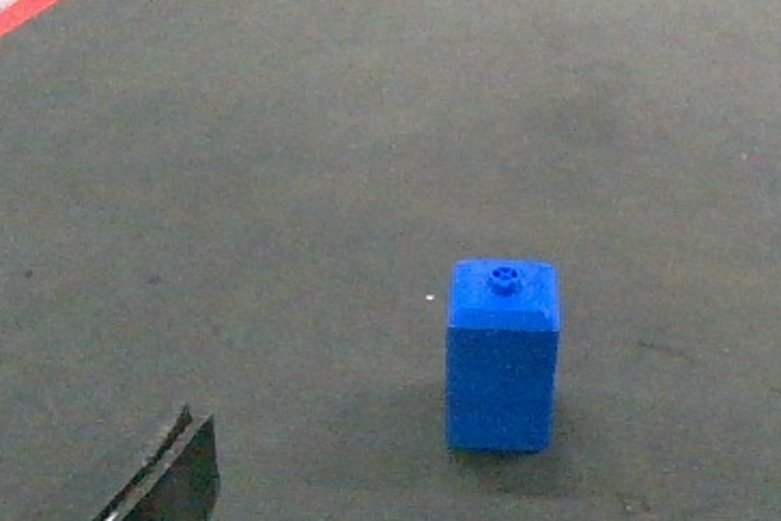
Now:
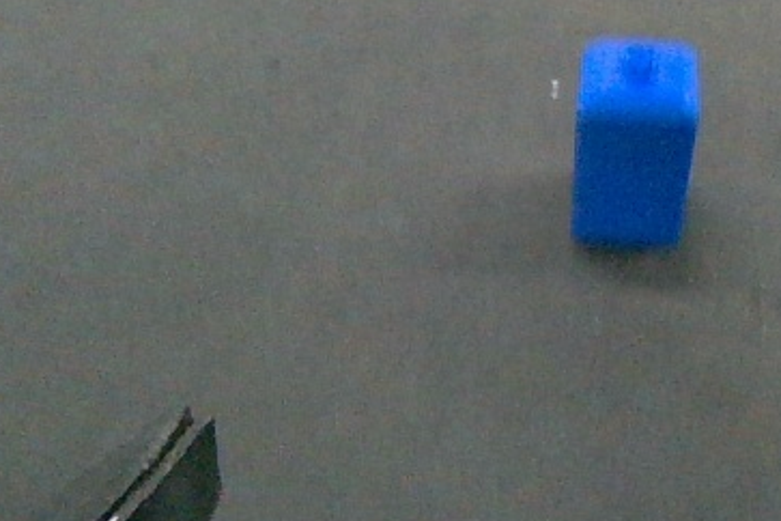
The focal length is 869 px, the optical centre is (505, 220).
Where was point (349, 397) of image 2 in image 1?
out of view
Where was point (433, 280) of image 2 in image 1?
[310, 495]
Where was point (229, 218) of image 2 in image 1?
[98, 438]
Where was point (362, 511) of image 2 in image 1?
out of view
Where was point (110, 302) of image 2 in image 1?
out of view
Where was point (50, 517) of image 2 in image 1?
on the gripper
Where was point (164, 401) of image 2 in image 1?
out of view
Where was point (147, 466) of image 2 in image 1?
on the gripper
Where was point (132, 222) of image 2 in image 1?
out of view
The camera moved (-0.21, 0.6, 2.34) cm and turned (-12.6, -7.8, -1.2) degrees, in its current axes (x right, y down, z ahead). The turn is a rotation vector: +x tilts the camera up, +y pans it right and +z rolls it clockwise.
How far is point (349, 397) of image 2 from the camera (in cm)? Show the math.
Match in image 1: out of view, so can't triangulate
Depth ≈ 31.5 cm
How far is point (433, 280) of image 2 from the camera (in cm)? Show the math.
Match in image 1: (310, 495)
Lens distortion: small
With the camera's turn undone = (310, 495) rotated by (12.6, 7.8, 1.2) degrees = (434, 289)
Parallax in y = 289 − 280 = 9 px, too small to triangulate
Depth ≈ 35.3 cm
